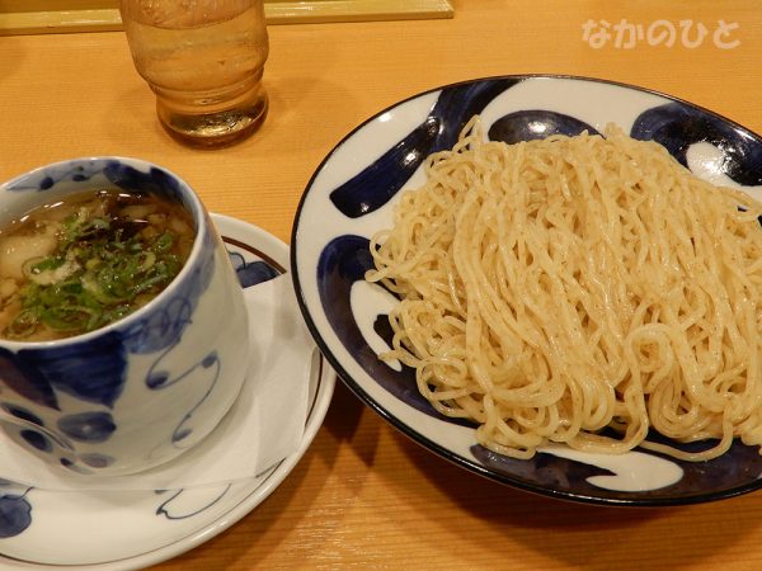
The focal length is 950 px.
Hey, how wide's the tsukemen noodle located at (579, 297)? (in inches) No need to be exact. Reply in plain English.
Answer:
Best guess: 7 inches.
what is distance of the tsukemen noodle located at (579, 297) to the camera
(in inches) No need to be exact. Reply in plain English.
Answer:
16 inches, roughly.
